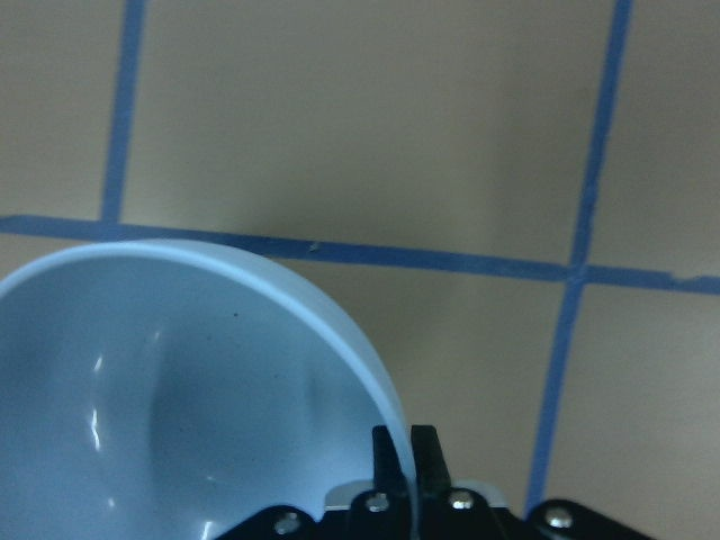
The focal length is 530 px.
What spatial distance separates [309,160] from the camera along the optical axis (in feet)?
0.859

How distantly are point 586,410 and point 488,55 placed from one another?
196 millimetres

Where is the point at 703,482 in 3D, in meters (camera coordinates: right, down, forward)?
(0.194, 0.124, 0.304)

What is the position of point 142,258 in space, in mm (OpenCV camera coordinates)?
(-77, -3, 178)

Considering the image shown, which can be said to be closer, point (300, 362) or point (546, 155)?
point (300, 362)

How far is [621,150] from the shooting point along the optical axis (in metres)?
0.268

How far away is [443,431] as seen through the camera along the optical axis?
288 millimetres

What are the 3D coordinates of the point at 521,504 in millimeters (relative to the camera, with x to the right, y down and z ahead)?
(87, 134, 299)

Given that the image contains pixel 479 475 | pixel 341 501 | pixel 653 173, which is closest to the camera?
pixel 341 501

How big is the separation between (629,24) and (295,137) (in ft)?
0.571

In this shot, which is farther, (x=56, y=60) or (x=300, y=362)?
(x=56, y=60)

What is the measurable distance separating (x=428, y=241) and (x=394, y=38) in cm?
10.0

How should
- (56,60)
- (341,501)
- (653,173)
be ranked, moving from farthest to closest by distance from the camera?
(653,173) → (56,60) → (341,501)

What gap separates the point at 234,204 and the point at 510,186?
14.0 cm

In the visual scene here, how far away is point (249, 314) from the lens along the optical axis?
0.193 meters

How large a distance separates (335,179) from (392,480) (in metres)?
0.168

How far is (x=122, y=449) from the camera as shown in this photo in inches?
7.80

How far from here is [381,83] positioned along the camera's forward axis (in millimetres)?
258

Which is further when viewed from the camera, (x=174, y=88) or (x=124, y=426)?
(x=174, y=88)

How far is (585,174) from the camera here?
0.883 feet

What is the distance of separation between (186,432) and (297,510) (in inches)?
4.35

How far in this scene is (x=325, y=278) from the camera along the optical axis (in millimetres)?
271

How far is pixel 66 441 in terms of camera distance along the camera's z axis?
7.44 inches
